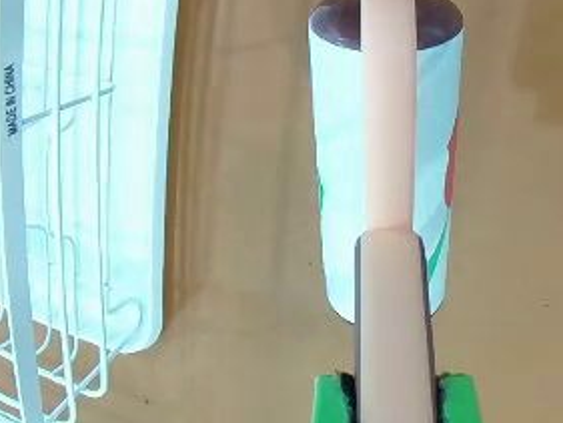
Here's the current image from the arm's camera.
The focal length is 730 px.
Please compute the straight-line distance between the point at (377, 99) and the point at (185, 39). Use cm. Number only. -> 26.4
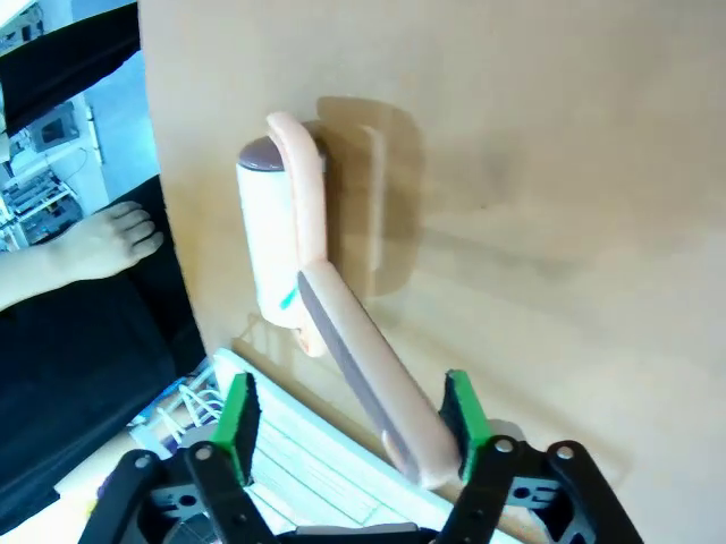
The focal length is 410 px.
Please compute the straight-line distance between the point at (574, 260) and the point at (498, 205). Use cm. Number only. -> 3.9
